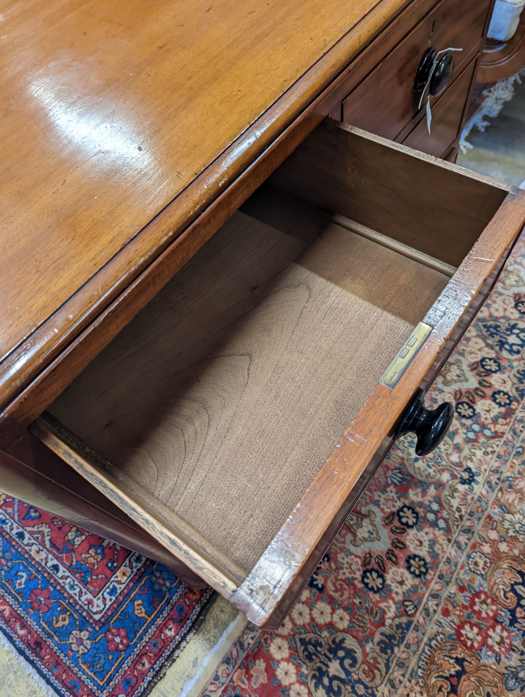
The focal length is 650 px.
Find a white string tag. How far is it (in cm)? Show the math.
Pixel: (429, 83)
Edges: (428, 134), (444, 48)
Apparent size = √((444 − 428)² + (134 − 48)²) = 87 px
Real size ≈ 9.8 cm
Distance = focal length × real size ÷ apparent size = 650 × 9.8 ÷ 87 = 73.2 cm
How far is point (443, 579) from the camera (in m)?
0.74
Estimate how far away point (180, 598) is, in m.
0.76
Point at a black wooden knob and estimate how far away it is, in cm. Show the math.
Pixel: (425, 423)
Edges: (415, 454), (444, 401)
Apparent size = √((444 − 415)² + (454 − 401)²) = 60 px
Real size ≈ 4.7 cm
Distance = focal length × real size ÷ apparent size = 650 × 4.7 ÷ 60 = 50.9 cm
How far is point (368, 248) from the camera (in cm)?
66.7
